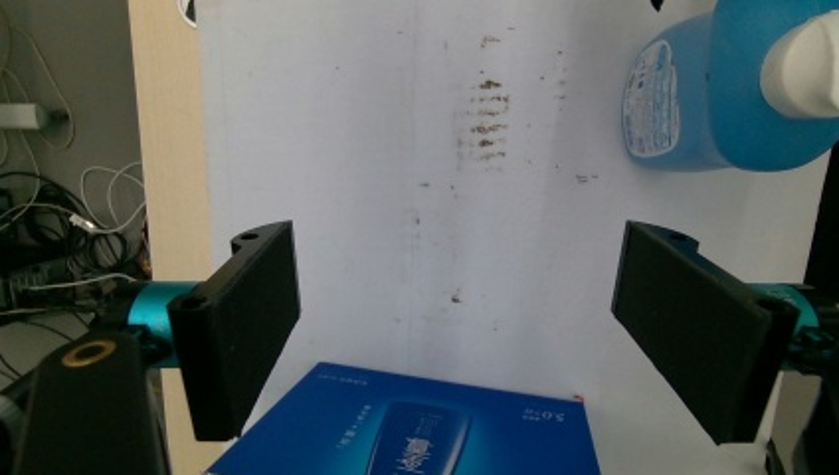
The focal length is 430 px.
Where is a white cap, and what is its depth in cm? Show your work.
Location: (800, 74)
Edge pixels: (799, 26), (799, 117)
Span in pixels = 117 − 26 = 91 px
True span ≈ 2.9 cm
Distance from the camera = focal length × true span ÷ span in pixels = 430 × 2.9 ÷ 91 = 13.7 cm
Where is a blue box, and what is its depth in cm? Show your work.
Location: (363, 420)
Edge pixels: (262, 418), (584, 418)
Span in pixels = 584 − 262 = 322 px
True span ≈ 25.3 cm
Distance from the camera = focal length × true span ÷ span in pixels = 430 × 25.3 ÷ 322 = 33.8 cm
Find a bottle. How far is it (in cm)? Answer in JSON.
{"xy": [733, 88], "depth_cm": 16.3}
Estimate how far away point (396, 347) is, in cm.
39.8
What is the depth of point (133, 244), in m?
1.27
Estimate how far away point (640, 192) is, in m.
0.33
